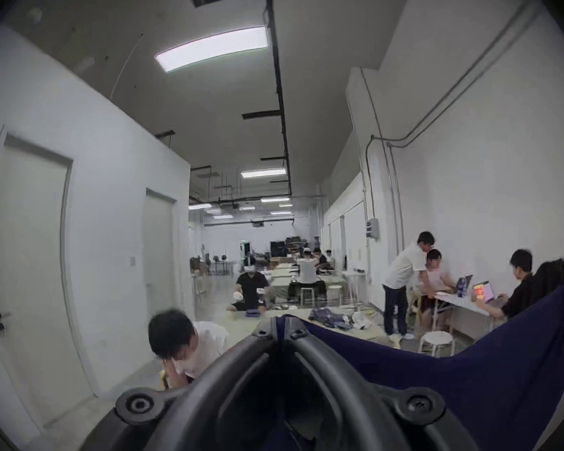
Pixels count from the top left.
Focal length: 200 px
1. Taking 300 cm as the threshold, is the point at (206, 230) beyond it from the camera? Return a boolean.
True
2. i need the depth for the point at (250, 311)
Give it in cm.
268 cm.
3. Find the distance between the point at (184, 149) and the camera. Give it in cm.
670 cm.
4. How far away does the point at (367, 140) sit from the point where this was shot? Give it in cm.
368 cm.
